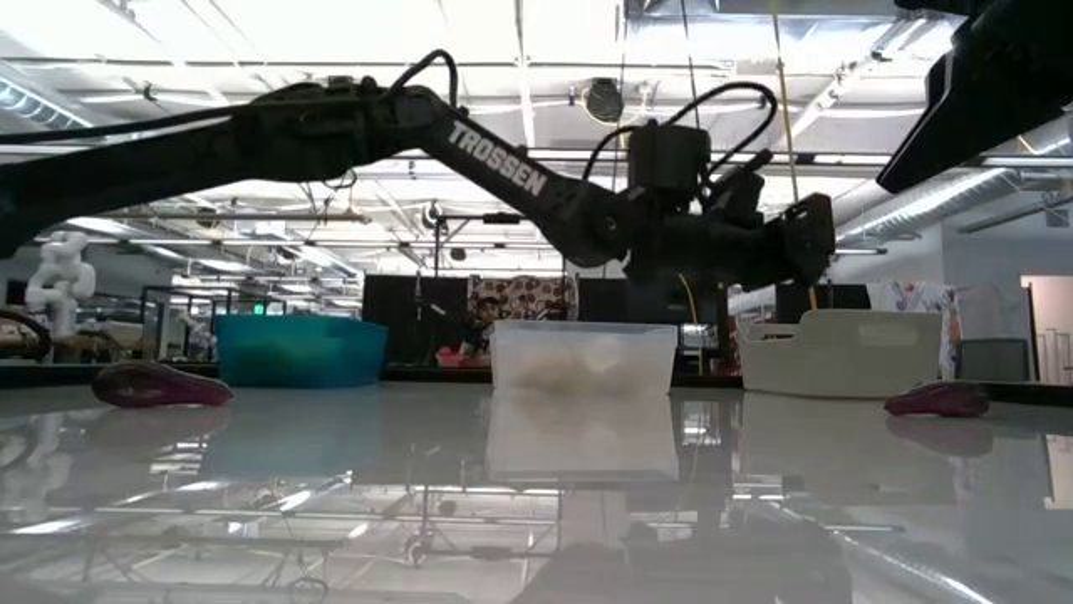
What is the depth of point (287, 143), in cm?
40.8
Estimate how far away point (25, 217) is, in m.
0.390
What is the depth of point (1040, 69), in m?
0.258
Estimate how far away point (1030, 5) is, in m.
0.233
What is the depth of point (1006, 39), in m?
0.241
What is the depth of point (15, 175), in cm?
37.8
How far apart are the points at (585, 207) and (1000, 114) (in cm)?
26.7
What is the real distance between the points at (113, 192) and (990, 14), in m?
0.534
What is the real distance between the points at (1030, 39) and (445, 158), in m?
0.374
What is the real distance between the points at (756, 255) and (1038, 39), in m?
0.284
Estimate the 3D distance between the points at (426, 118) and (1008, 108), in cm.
37.4
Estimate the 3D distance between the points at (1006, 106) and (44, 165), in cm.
59.7
